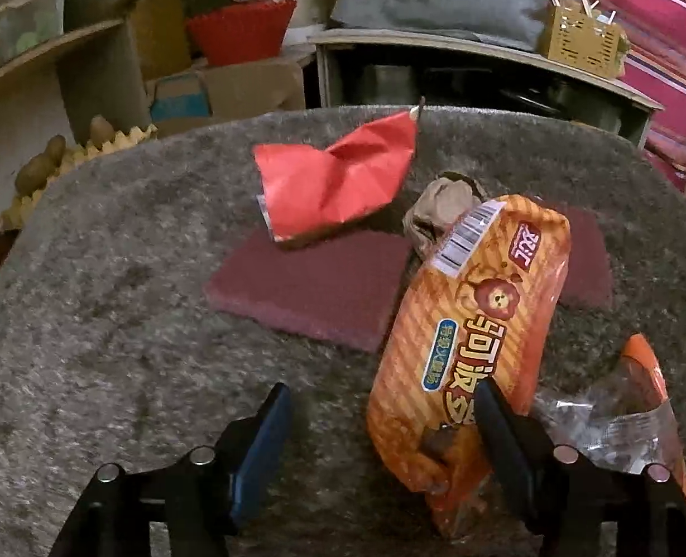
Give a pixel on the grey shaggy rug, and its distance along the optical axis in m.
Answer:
(102, 350), 0.144 m

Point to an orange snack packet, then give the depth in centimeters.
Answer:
(470, 332), 10.2 centimeters

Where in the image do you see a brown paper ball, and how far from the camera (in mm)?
(437,209), 150 mm

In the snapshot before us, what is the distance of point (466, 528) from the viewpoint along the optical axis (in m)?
0.084

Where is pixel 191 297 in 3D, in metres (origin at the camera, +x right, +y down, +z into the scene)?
(-0.078, 0.009, 0.165)

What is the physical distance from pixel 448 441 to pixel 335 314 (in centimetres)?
6.7

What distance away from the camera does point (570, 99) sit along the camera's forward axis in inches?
25.10

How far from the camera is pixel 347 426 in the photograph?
0.117 metres

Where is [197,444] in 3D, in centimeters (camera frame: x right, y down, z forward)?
(-5.7, 6.2, 11.3)

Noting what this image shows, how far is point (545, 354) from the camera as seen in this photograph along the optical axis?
0.127 m

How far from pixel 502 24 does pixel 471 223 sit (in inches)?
27.97

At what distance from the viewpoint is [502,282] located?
0.348ft

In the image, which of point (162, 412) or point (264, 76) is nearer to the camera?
point (162, 412)

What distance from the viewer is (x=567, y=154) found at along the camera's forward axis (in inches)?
10.36

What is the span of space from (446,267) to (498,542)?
9.7cm

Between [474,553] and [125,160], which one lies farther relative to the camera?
[125,160]

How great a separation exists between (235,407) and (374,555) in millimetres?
75

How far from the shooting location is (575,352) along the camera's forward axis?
12.6cm

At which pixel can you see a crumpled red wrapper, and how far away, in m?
(337, 176), 0.157 m

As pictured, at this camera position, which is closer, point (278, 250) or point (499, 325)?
point (499, 325)

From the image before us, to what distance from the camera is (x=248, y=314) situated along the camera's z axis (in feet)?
0.488
